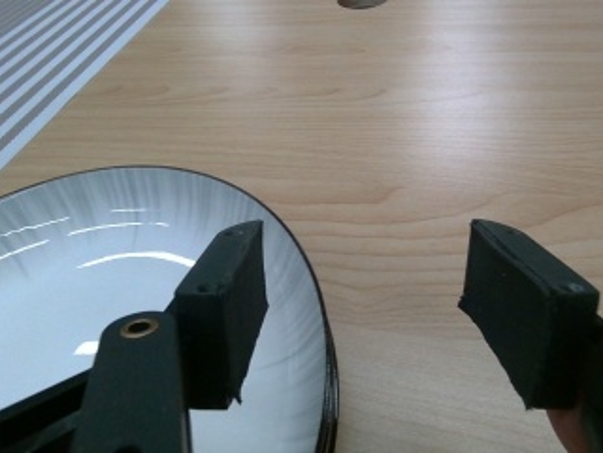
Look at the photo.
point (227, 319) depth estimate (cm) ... 7.3
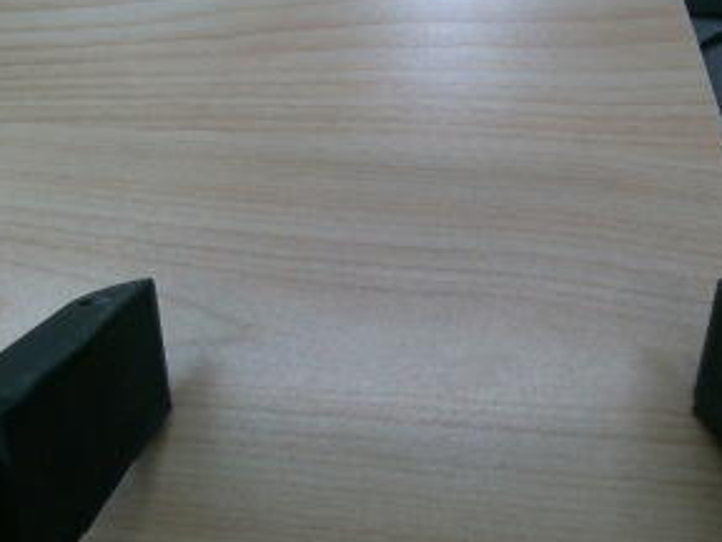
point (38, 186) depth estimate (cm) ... 12.3
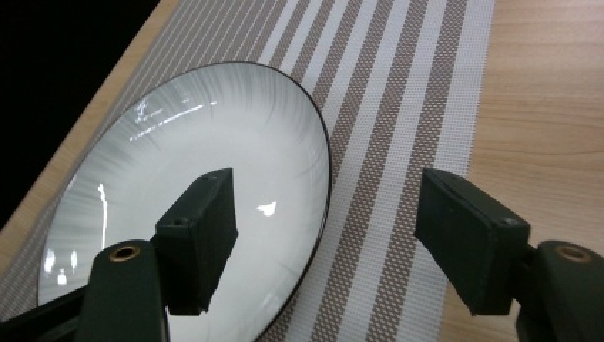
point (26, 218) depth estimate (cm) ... 26.0
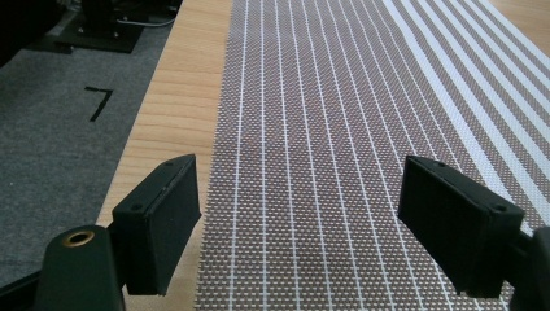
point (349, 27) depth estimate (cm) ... 24.3
